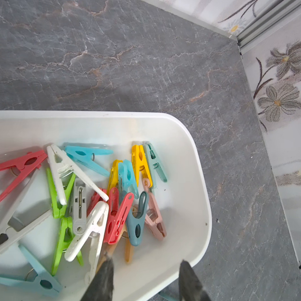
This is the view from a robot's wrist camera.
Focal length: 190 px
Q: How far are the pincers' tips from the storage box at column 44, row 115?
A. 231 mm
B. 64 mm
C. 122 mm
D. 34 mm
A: C. 122 mm
